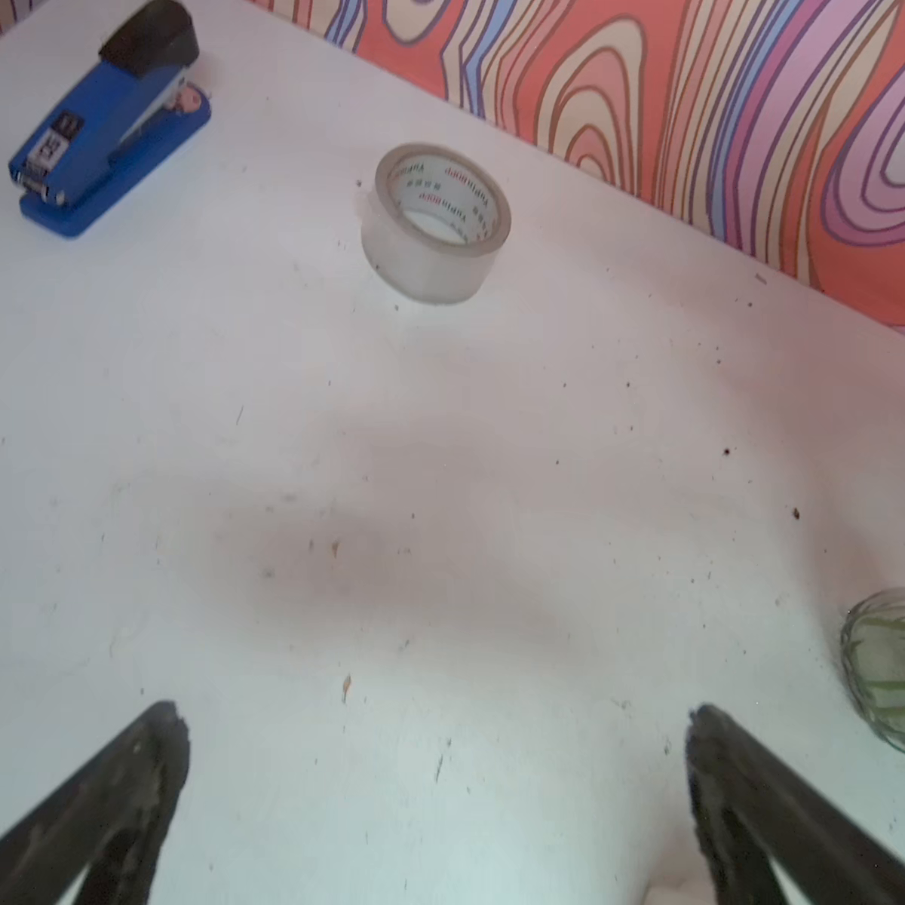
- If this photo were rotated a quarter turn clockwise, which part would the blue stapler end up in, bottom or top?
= top
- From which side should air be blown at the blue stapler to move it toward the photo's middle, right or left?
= left
